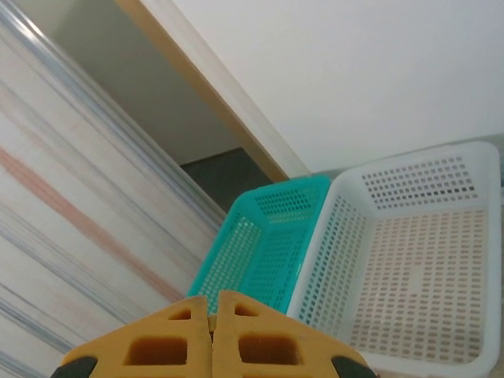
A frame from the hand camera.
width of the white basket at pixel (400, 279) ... 26.4 cm.
